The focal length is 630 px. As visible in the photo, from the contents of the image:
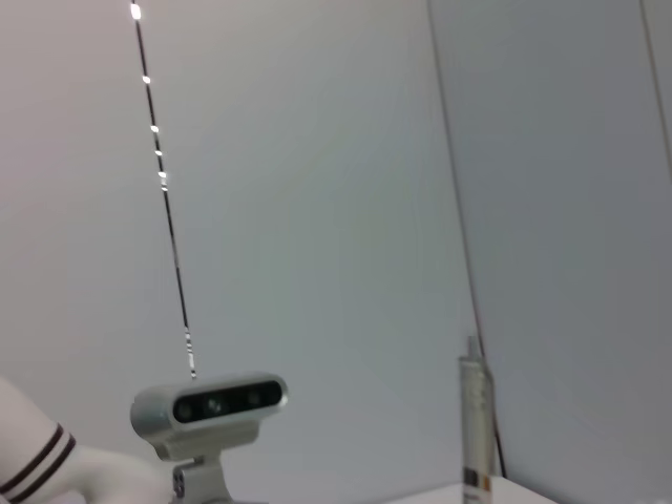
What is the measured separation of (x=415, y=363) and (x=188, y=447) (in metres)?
0.604

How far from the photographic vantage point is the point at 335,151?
2.862ft

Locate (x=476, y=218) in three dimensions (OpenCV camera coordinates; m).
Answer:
(0.183, -0.047, 0.878)

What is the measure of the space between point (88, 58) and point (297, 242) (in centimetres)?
34.1

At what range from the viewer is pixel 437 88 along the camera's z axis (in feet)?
3.024

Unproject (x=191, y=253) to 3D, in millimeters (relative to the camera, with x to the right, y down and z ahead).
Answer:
(-194, 1, 813)

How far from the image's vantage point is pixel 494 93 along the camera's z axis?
0.795m

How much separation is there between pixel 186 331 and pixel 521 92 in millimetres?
499

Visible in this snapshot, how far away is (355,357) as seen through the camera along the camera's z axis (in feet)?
2.838

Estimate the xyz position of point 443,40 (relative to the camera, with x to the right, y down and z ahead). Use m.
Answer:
(0.140, -0.298, 0.896)

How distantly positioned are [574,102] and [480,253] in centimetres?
27.7

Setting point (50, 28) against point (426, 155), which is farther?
point (426, 155)

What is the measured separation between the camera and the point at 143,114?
2.623 feet

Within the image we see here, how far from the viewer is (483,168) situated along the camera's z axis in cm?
84.1

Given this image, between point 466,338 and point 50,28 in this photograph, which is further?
point 466,338

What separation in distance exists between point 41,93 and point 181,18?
0.197 meters

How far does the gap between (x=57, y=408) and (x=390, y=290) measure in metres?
0.440

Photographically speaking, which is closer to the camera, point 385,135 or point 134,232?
point 134,232

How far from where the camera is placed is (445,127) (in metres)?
0.922

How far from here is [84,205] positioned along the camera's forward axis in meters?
0.771

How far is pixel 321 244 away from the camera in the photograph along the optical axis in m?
0.861
